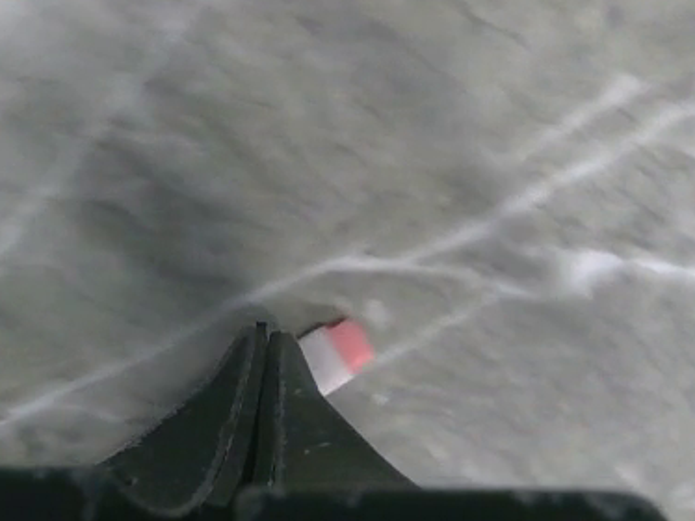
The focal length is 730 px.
1. The point at 669,389 vs the point at 78,265: is the first one farther from the camera? (yes/no)
yes
2. Is the gap between the camera and the point at 177,188 smaller than 70 mm? (yes/no)
no
3. From where this photo was taken, how far away is the point at 513,90 in mm? No need to be exact.
It's 155 mm away.
4. In terms of distance from the camera, does the point at 294,58 exceed the point at 649,313? (yes/no)
no
5. the depth at the point at 17,82 in mm? No need to be exact.
About 120 mm.
